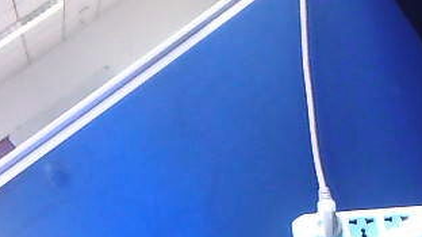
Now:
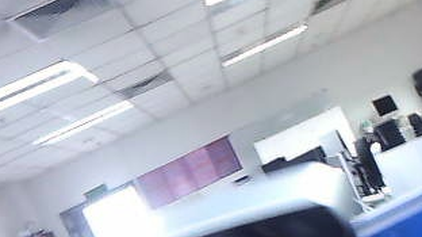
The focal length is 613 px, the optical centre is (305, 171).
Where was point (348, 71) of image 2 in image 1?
[124, 41]
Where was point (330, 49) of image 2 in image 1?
[100, 22]
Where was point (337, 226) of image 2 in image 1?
moved
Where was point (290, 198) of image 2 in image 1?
moved
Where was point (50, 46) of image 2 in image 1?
out of view
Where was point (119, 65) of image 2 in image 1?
out of view
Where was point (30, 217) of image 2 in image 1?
out of view
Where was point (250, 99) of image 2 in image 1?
[23, 91]
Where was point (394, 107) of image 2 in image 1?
hidden
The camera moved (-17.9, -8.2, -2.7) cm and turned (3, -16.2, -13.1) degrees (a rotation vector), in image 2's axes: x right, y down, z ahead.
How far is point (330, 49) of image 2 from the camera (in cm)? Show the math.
Match in image 1: (100, 22)
Lens distortion: small
Corrected for the turn = (100, 22) rotated by (-3, 16.2, 13.1) degrees = (313, 40)
Disparity in x = 313 - 330 = -17 px
Pixels from centre = 313 - 305 = 8 px
Depth = (focal length * move right - pixels from centre * move ahead) / disparity = (613 * (-17.9) - 8 * (-2.7)) / (-17) = (-10972.7 - (-21.6)) / (-17) = -10951.1 / (-17) = 644.2 cm
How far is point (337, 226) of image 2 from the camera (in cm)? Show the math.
Match in image 1: it moved, so can't triangulate
Depth by eye ≈ 19.8 cm
